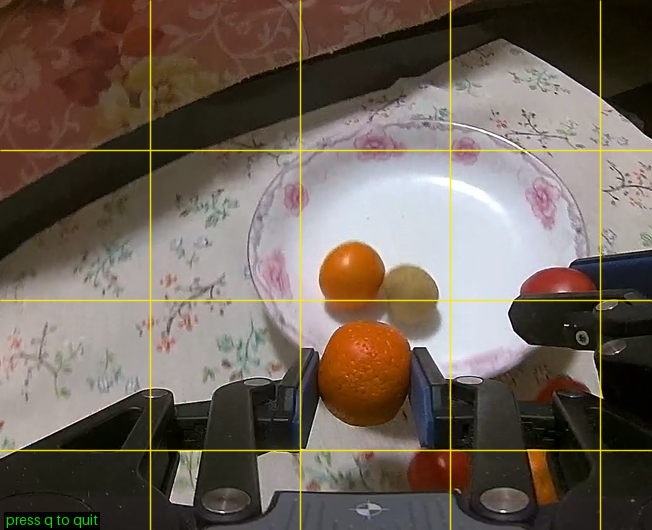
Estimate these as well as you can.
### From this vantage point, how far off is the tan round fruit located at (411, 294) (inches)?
Close to 8.7 inches.

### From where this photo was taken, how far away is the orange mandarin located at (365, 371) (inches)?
Depth: 5.5 inches.

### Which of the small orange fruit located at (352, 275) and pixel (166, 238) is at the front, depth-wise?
That's the small orange fruit located at (352, 275).

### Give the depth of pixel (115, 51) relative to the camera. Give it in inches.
It's 10.6 inches away.

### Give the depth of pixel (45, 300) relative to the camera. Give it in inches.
Its depth is about 11.1 inches.

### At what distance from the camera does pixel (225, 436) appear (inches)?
I'd estimate 3.4 inches.

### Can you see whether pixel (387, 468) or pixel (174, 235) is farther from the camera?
Pixel (174, 235) is more distant.

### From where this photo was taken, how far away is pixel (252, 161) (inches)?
Roughly 13.2 inches.

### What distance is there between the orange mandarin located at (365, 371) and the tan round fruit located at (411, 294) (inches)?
It comes to 3.5 inches.

